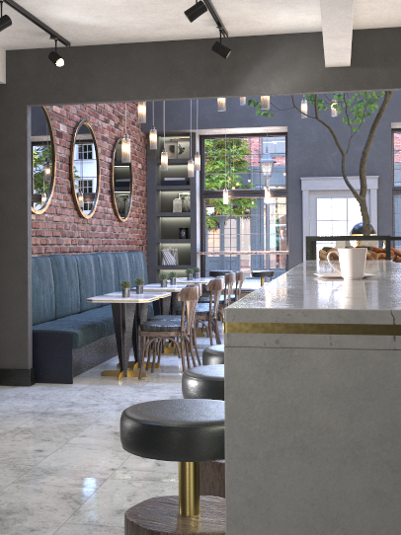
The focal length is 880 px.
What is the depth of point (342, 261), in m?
2.747
